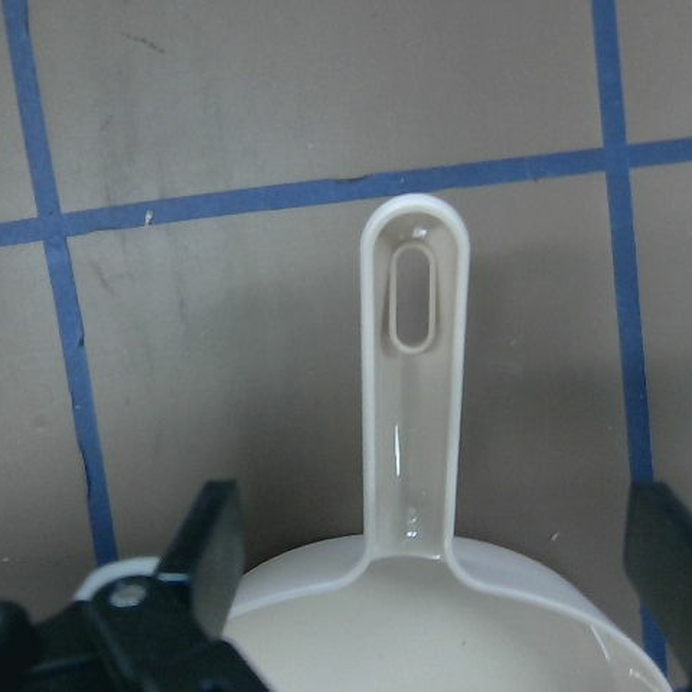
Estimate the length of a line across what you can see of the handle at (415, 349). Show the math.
Physical size ≈ 15.1 cm
Edge pixels: (415, 195), (415, 555)
Size in pixels = 555 - 195 = 360 px
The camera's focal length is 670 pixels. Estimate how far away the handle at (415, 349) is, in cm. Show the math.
Distance from the camera = focal length · physical size / size in pixels = 670 · 15.1 / 360 = 28.1 cm
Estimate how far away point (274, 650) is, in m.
0.279
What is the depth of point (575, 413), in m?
0.281
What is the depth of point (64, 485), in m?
0.287
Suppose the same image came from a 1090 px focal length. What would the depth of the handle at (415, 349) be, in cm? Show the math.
Distance from the camera = focal length · physical size / size in pixels = 1090 · 15.1 / 360 = 45.7 cm
